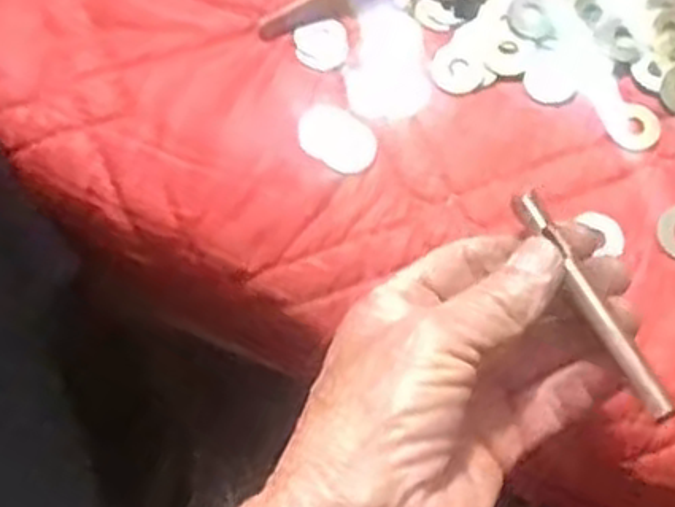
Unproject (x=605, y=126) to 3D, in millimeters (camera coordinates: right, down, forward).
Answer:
(111, -52, 438)

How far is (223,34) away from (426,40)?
8.7cm

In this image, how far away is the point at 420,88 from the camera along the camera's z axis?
1.459 feet

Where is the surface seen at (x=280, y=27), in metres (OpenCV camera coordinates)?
(-0.024, -0.097, 0.461)

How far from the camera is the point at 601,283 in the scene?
0.353 meters

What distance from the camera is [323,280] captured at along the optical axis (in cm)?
42.5

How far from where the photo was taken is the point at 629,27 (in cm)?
44.6

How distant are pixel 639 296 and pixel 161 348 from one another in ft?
0.643

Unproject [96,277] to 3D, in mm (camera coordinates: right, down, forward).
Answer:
(-97, 9, 446)

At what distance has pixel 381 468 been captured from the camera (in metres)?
0.307

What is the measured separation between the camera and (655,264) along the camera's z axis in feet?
1.357

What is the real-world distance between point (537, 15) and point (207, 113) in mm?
145

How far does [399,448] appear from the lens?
30.8 centimetres

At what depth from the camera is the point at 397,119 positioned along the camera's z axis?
0.440 m

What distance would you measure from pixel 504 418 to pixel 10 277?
0.201m

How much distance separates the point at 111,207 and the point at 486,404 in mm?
173

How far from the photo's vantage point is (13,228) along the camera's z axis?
1.411ft

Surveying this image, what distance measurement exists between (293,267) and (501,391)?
0.101 meters
